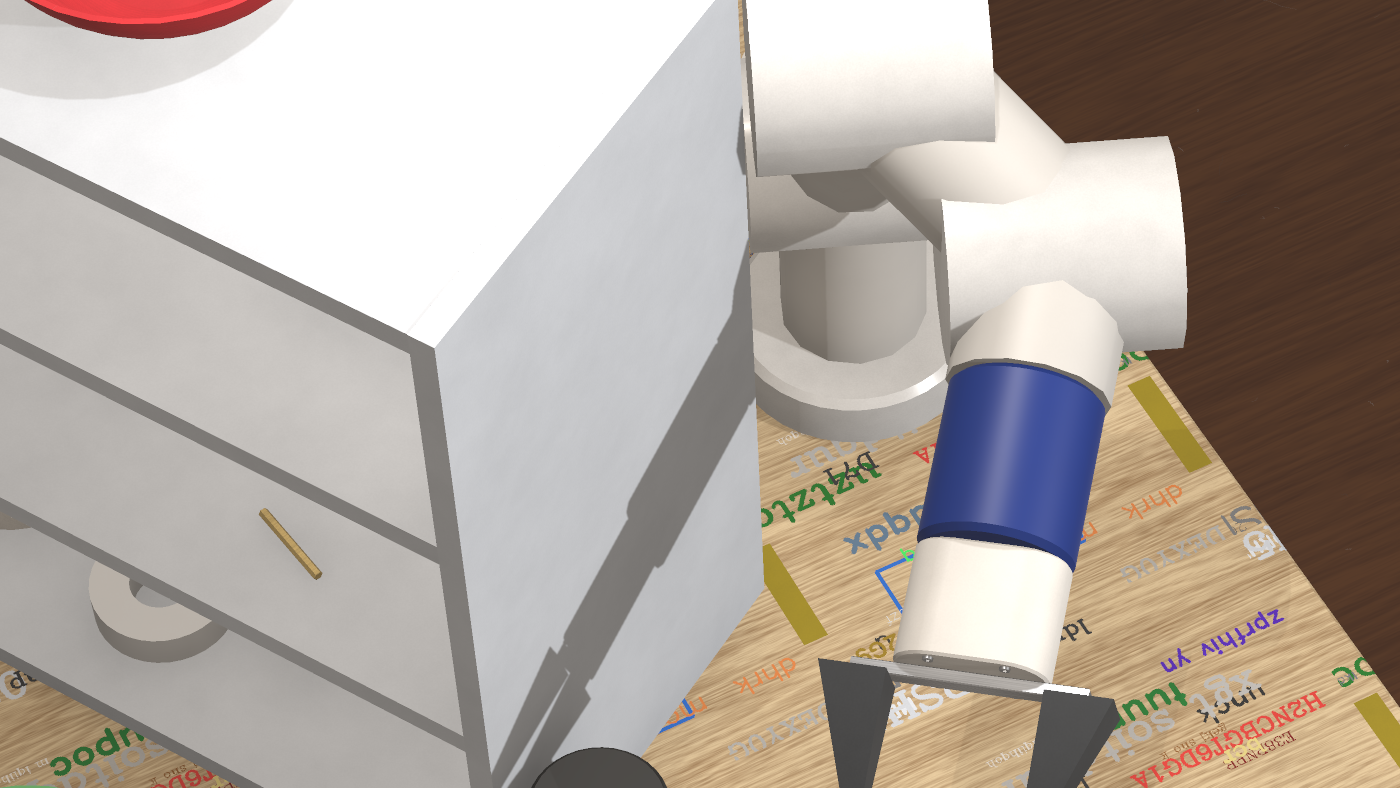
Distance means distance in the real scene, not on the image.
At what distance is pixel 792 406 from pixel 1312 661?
29.2 cm

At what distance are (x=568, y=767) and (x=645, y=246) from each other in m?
0.268

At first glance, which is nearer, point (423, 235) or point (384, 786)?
point (423, 235)

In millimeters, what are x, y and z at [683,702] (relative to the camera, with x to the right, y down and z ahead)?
(-8, 151, 2357)

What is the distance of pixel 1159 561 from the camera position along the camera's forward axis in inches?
94.34

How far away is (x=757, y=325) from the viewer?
96.43 inches

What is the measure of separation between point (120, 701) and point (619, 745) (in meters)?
0.250

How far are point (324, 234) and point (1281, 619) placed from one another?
63.3 cm

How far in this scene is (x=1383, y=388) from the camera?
11.430 ft

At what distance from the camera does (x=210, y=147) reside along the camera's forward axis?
1.981 m

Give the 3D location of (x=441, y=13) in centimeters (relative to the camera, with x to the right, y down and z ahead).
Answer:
(-10.8, -16.0, 202.0)

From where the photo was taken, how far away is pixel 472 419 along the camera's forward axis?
1.979 meters

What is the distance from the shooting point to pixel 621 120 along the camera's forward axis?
1984 millimetres

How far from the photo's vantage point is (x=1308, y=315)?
3526 millimetres

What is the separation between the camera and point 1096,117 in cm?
364.5

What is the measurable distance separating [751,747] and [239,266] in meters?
0.493

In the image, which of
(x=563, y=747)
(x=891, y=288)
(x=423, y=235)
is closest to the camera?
(x=423, y=235)

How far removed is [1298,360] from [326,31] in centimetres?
160.4

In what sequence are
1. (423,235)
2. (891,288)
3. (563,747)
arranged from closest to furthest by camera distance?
(423,235) < (563,747) < (891,288)

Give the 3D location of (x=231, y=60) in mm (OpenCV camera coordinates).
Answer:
(-195, -139, 2009)

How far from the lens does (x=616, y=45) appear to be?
2006 mm

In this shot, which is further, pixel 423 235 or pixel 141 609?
pixel 141 609

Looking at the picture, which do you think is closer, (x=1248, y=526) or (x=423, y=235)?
(x=423, y=235)
